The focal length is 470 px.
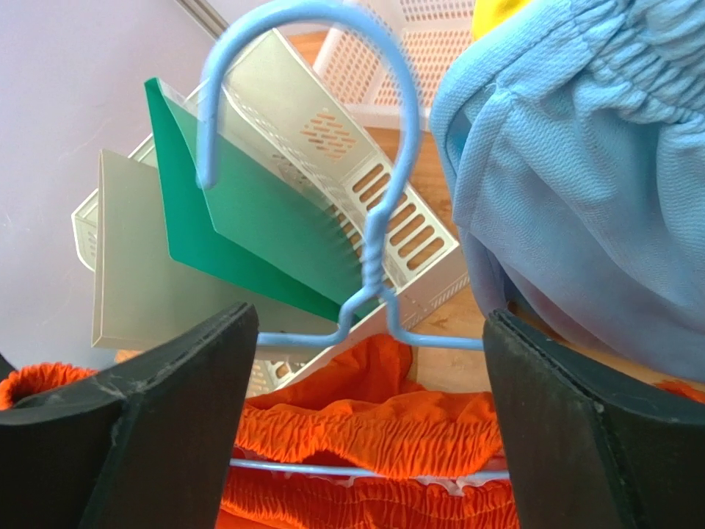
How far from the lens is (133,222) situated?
489 mm

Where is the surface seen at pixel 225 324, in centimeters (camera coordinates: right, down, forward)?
(-3.3, 1.6, 12.6)

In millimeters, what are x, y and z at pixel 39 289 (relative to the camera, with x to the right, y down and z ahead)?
(-531, 42, 815)

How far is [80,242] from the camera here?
1.790ft

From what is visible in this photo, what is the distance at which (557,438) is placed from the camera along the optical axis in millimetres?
88

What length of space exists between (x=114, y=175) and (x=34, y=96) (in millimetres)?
393

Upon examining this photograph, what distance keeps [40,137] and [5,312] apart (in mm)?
292

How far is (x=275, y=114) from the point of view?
0.588 m

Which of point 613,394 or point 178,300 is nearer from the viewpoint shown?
point 613,394

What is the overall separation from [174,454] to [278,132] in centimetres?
54.7

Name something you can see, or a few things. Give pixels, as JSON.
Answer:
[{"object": "blue hanger", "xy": [378, 237]}, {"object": "light blue shorts", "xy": [653, 165]}]

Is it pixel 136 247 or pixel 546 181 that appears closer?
pixel 546 181

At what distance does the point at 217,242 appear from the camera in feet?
1.331

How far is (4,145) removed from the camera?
0.743m

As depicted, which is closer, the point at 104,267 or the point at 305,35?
the point at 104,267

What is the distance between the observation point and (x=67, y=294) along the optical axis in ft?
2.796

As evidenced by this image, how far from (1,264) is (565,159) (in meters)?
0.884

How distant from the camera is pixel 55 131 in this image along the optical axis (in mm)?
793
